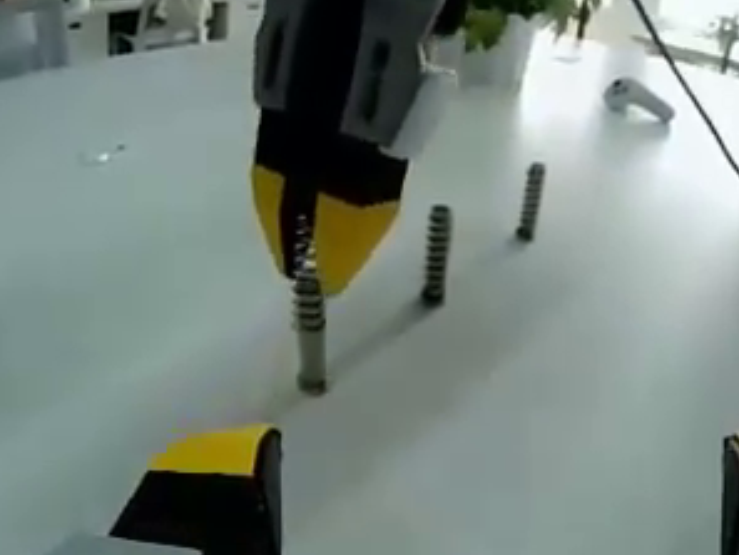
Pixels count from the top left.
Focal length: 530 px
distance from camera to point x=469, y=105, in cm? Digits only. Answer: 72.5
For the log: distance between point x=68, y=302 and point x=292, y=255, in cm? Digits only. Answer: 17.7
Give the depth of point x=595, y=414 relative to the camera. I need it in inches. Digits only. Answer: 9.0
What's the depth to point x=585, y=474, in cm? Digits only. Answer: 20.0
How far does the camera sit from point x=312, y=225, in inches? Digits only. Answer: 8.3
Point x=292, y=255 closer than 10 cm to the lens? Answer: no
